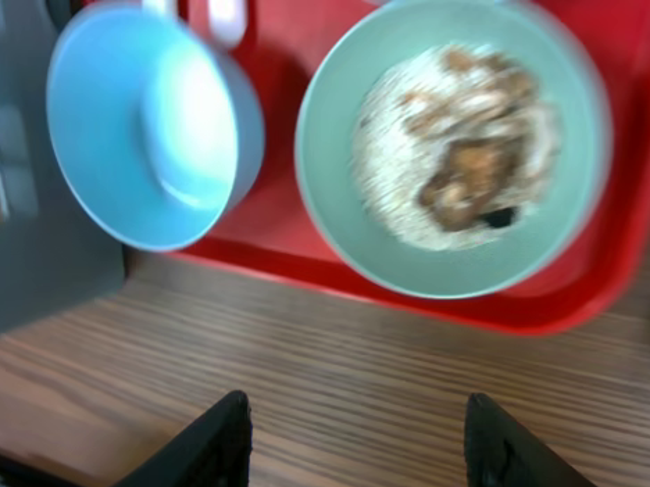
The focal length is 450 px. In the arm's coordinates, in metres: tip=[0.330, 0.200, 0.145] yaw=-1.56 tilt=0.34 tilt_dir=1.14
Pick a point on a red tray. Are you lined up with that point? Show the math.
Red tray: pixel (646, 36)
Going straight down, the gripper lands at: (444, 245)
Gap right in the picture ≈ 0.076 m
Gap up in the picture ≈ 0.092 m
Picture right, in the arm's axes = (cos(yaw), sin(yaw)) = (cos(-1.56), sin(-1.56)) = (0.011, -1.000)
Picture up, in the arm's axes = (-sin(yaw), cos(yaw)) = (1.000, 0.011)
Move = gap right × picture right + gap up × picture up = 0.076 × (0.011, -1.000) + 0.092 × (1.000, 0.011) = (0.093, -0.075) m
Goal = tip + move = (0.330, 0.200) + (0.093, -0.075) = (0.423, 0.125) m
Distance to move = √(0.093² + (-0.075)²) = 0.119 m
Lined up (within 0.02 m)? 0.119 ≥ 0.02, so no
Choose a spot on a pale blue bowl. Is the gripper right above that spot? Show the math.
Pale blue bowl: pixel (156, 193)
Going straight down, the gripper lands at: (444, 245)
Gap right in the picture ≈ -0.178 m
Gap up in the picture ≈ 0.014 m
Picture right, in the arm's axes = (cos(yaw), sin(yaw)) = (cos(-1.56), sin(-1.56)) = (0.011, -1.000)
Picture up, in the arm's axes = (-sin(yaw), cos(yaw)) = (1.000, 0.011)
Move = gap right × picture right + gap up × picture up = -0.178 × (0.011, -1.000) + 0.014 × (1.000, 0.011) = (0.012, 0.178) m
Goal = tip + move = (0.330, 0.200) + (0.012, 0.178) = (0.342, 0.378) m
Distance to move = √(0.012² + 0.178²) = 0.178 m
Lined up (within 0.02 m)? 0.178 ≥ 0.02, so no
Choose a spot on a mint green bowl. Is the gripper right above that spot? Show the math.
Mint green bowl: pixel (414, 25)
Going straight down, the gripper lands at: (444, 245)
Gap right in the picture ≈ -0.015 m
Gap up in the picture ≈ 0.096 m
Picture right, in the arm's axes = (cos(yaw), sin(yaw)) = (cos(-1.56), sin(-1.56)) = (0.011, -1.000)
Picture up, in the arm's axes = (-sin(yaw), cos(yaw)) = (1.000, 0.011)
Move = gap right × picture right + gap up × picture up = -0.015 × (0.011, -1.000) + 0.096 × (1.000, 0.011) = (0.096, 0.016) m
Goal = tip + move = (0.330, 0.200) + (0.096, 0.016) = (0.426, 0.216) m
Distance to move = √(0.096² + 0.016²) = 0.097 m
Lined up (within 0.02 m)? 0.097 ≥ 0.02, so no
